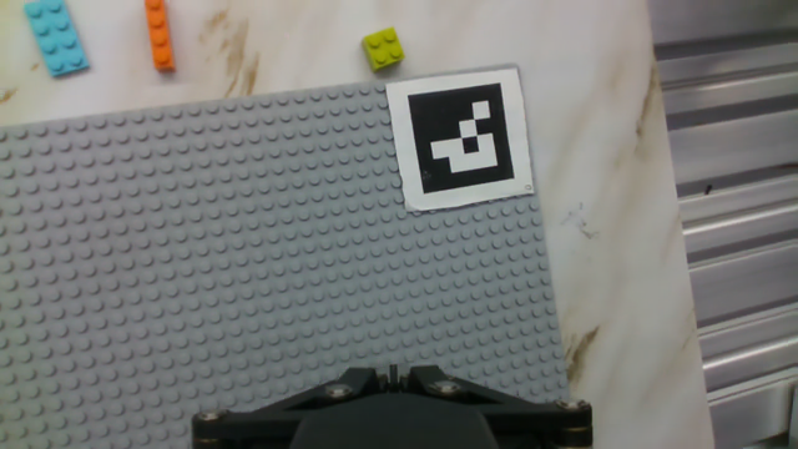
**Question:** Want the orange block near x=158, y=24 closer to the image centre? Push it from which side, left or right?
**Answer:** Left

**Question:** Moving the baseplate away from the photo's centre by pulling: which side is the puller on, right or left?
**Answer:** Left

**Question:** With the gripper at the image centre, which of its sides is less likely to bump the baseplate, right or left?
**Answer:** Right

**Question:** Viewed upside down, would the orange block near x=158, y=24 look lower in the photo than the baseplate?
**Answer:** Yes

